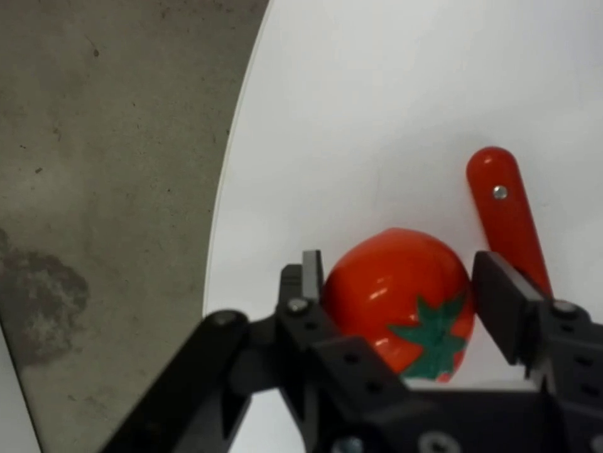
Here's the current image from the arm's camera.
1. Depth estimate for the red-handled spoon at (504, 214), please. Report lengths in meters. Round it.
0.17 m
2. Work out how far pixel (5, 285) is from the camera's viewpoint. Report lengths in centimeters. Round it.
117 cm
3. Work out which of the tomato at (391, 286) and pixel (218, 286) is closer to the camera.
the tomato at (391, 286)
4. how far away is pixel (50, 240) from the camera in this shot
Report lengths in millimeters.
1121 mm
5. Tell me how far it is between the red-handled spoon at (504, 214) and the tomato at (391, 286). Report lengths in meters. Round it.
0.06 m
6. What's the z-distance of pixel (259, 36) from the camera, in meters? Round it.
0.20 m
